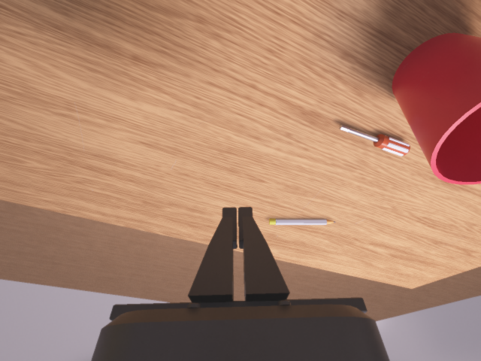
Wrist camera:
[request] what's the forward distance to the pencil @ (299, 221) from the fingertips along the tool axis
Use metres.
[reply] 0.126
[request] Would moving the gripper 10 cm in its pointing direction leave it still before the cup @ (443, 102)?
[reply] No.
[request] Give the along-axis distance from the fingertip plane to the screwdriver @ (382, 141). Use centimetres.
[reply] 12.0
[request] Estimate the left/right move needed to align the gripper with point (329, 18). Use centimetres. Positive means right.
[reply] 7.7
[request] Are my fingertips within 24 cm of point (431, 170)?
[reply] No.
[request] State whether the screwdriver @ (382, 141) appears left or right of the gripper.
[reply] right
